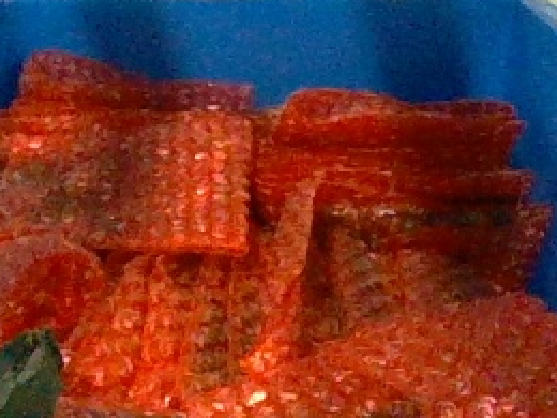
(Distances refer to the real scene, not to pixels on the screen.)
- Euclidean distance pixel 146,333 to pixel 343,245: 4.9 in
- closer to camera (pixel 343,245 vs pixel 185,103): pixel 343,245
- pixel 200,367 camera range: 13.0 in
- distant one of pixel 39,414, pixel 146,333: pixel 146,333
